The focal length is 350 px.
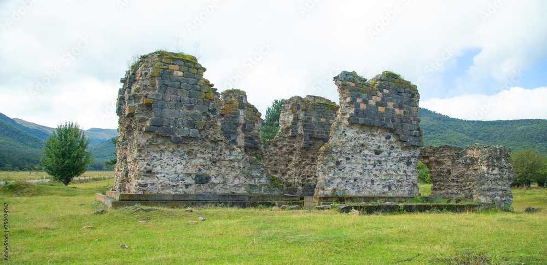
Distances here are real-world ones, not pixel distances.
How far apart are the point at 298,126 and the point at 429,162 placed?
572cm

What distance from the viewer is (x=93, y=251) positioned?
459 centimetres

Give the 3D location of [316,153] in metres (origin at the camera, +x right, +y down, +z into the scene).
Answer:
(2.03, 0.96, 16.38)

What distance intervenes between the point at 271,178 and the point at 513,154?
3131cm

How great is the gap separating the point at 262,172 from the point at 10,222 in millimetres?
6292

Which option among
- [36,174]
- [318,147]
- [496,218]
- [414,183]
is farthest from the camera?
[36,174]

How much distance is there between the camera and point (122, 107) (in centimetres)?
1184

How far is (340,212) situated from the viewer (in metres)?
8.89

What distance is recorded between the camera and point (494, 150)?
12000 millimetres

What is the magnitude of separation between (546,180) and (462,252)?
32469mm

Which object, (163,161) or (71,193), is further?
(71,193)

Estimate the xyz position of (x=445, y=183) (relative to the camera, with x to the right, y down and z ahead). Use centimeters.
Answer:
(652, 192, 1333)

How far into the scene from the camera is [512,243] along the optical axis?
5.19 metres

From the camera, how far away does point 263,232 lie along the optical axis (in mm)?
5809

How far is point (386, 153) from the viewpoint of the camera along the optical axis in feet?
40.9

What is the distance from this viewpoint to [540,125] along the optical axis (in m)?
54.0

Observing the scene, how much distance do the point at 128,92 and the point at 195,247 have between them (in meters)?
7.71

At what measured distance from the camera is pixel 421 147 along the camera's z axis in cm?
1318

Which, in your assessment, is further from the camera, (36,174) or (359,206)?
(36,174)

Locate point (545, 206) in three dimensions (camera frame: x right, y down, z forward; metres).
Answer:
(12.10, 3.30, 15.63)

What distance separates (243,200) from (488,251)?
22.6 feet

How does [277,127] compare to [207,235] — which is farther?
[277,127]

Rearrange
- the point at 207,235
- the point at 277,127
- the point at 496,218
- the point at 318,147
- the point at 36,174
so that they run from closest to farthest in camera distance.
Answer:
the point at 207,235 → the point at 496,218 → the point at 318,147 → the point at 277,127 → the point at 36,174
